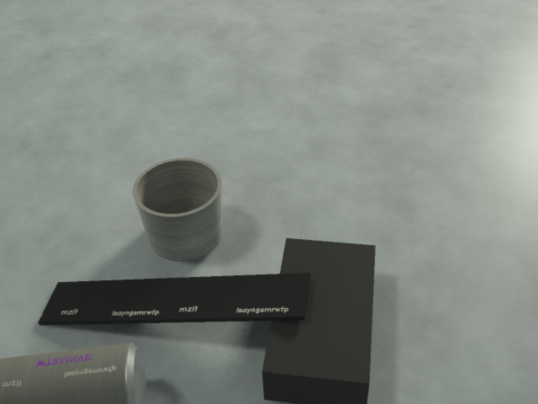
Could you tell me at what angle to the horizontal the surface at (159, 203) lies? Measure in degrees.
86°

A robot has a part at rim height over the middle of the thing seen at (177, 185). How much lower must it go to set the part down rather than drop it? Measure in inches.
2.3 in

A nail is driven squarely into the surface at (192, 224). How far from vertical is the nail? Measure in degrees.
86°

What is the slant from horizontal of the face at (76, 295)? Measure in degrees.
11°

